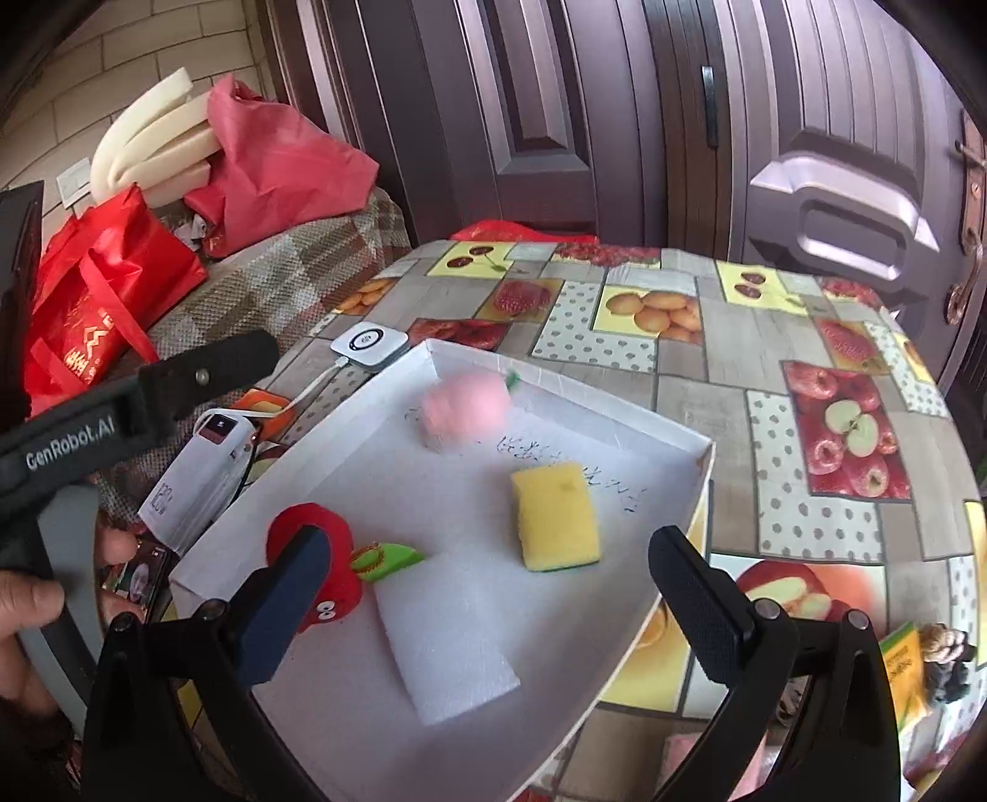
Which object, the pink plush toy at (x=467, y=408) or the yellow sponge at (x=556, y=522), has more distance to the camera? The pink plush toy, it's more distant.
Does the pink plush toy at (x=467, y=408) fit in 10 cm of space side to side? Yes
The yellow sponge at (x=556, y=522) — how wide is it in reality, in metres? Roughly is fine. About 0.04 m across.
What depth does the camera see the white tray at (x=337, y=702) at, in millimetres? It's roughly 160 mm from the lens.
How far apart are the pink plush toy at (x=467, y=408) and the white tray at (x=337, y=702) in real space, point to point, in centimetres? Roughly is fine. Best guess: 21 cm.
